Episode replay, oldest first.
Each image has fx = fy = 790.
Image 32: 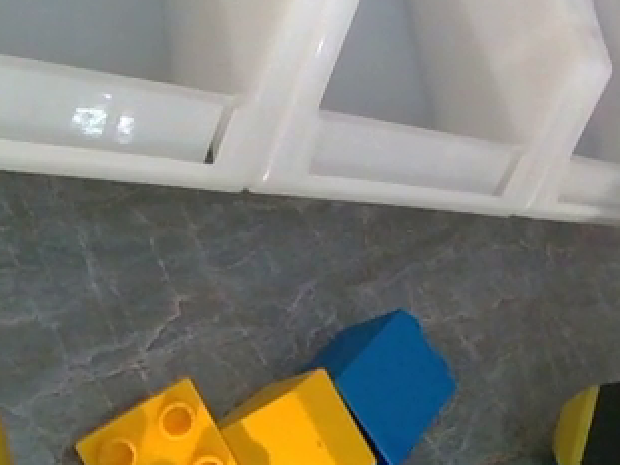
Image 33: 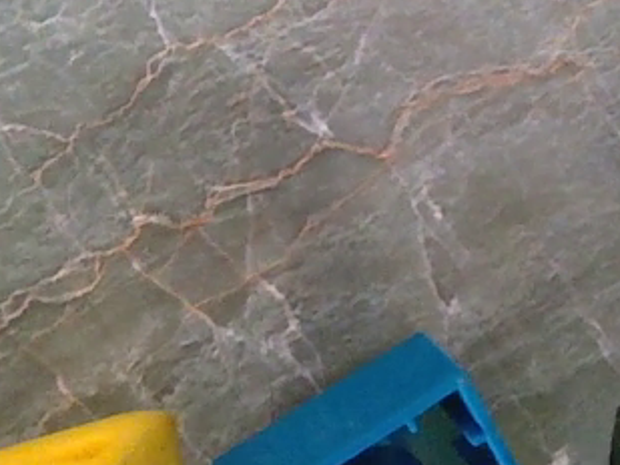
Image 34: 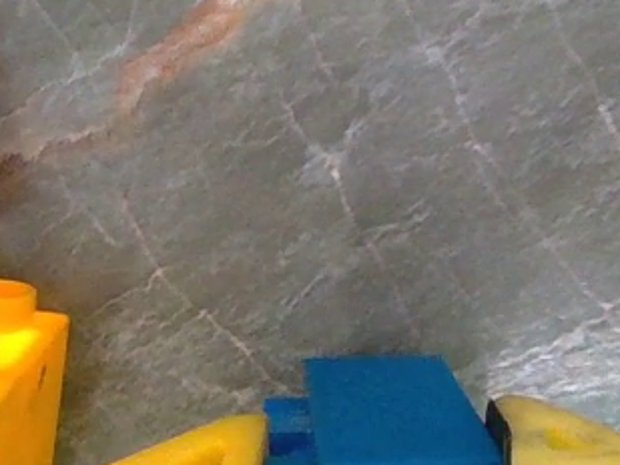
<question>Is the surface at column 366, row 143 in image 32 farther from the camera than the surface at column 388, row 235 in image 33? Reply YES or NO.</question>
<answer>YES</answer>
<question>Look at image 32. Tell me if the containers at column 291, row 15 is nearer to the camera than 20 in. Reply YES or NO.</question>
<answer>YES</answer>
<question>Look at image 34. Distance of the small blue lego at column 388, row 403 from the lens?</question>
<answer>3.8 in</answer>
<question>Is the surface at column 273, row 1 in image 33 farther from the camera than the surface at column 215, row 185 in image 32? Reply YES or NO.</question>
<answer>NO</answer>
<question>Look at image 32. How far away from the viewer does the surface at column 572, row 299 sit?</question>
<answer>14.0 in</answer>
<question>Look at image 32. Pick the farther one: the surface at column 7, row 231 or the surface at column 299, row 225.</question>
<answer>the surface at column 299, row 225</answer>
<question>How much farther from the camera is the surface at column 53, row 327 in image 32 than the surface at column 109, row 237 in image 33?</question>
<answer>4.7 in</answer>
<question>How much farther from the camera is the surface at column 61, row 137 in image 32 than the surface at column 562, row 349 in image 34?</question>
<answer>3.3 in</answer>
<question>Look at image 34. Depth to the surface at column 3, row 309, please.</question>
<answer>3.9 in</answer>
